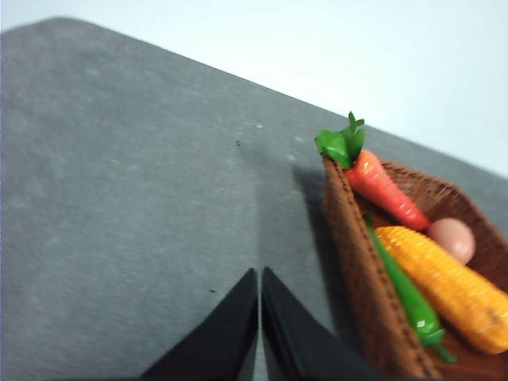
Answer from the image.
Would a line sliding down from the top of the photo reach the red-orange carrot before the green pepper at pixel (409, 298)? yes
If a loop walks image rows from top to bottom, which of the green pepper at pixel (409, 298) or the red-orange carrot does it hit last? the green pepper
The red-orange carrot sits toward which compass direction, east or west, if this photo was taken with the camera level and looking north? east
